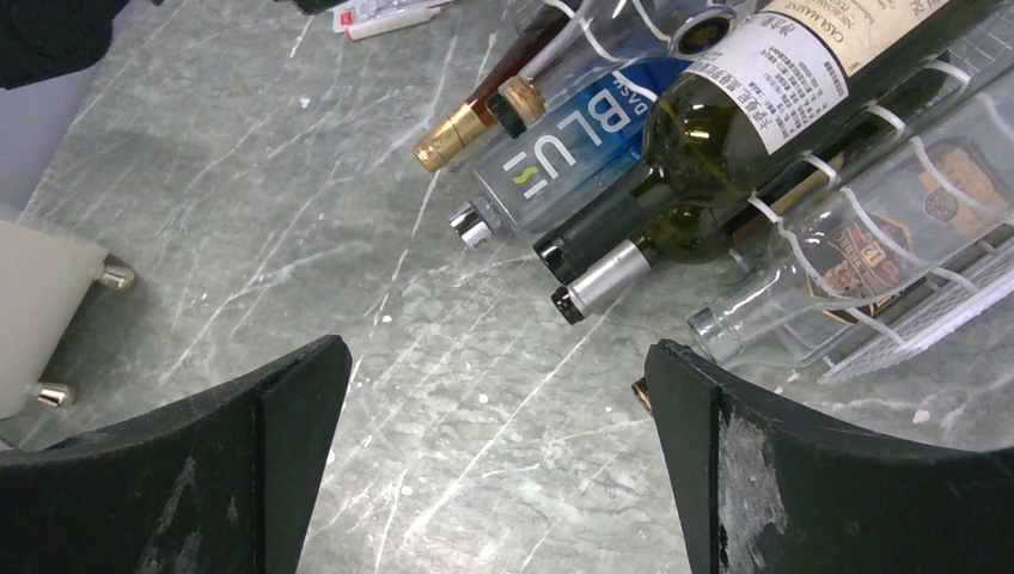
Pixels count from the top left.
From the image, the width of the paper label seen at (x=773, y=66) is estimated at 2 inches.
